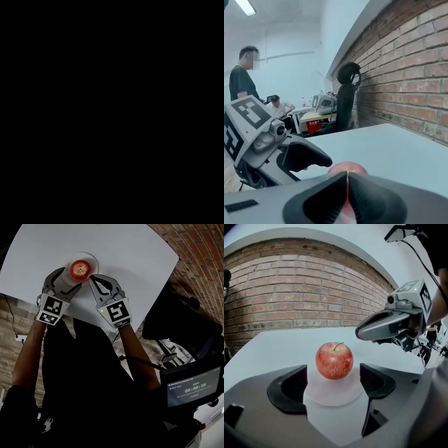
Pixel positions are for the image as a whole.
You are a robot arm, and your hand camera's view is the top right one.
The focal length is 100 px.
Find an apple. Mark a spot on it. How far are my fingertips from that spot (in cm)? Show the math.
Where the fingertips would meet: at (344, 171), depth ≈ 10.7 cm
Apple: at (348, 168), depth ≈ 16.3 cm
Forward = object depth − fingertip depth = 16.3 − 10.7 = 5.6 cm
Right of the fingertips ≈ 0.2 cm
Down from the fingertips ≈ 2.1 cm
Distance = √(forward² + right² + down²) = √(5.6² + 0.2² + 2.1²) = 6.0 cm
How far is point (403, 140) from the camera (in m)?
0.389
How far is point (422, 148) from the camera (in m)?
0.319
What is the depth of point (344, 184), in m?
0.101
